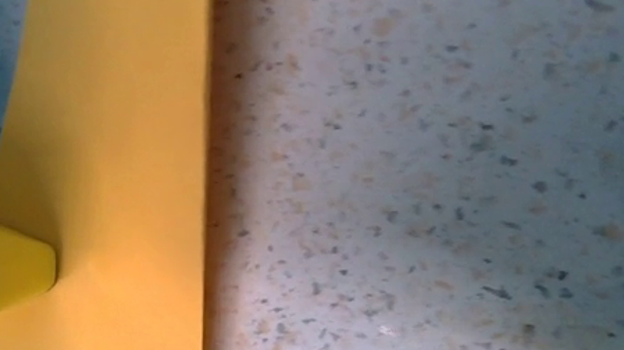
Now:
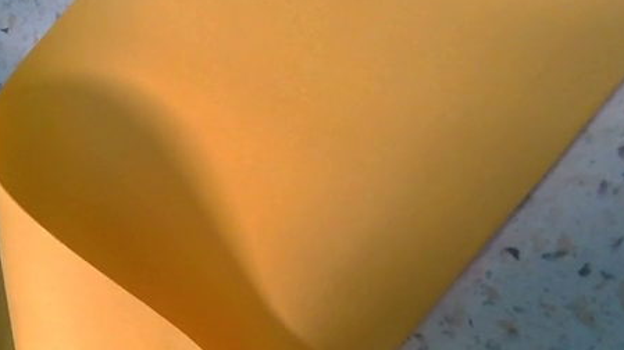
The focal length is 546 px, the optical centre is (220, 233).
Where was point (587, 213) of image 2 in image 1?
[260, 37]
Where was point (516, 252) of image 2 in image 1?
[240, 75]
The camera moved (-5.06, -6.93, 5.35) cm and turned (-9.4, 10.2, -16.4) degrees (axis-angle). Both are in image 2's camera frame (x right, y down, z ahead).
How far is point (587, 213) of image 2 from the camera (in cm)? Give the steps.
In image 1: (260, 37)
Lens distortion: small
Corrected for the turn = (260, 37) rotated by (9.4, -10.2, 16.4) degrees = (234, -62)
Shift in x = 234 - 587 = -353 px
Pixels from centre = 234 - 220 = 14 px
Depth = (focal length * move right - pixels from centre * move ahead) / shift = (546 * (-5.06) - 14 * 5.35) / (-353) = (-2762.76 - 74.9) / (-353) = -2837.66 / (-353) = 8.0 cm
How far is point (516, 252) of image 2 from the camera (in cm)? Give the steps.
In image 1: (240, 75)
Lens distortion: small
Corrected for the turn = (240, 75) rotated by (9.4, -10.2, 16.4) degrees = (202, -28)
Shift in x = 202 - 516 = -314 px
Pixels from centre = 202 - 220 = -18 px
Depth = (focal length * move right - pixels from centre * move ahead) / shift = (546 * (-5.06) - (-18) * 5.35) / (-314) = (-2762.76 - (-96.3)) / (-314) = -2666.46 / (-314) = 8.5 cm
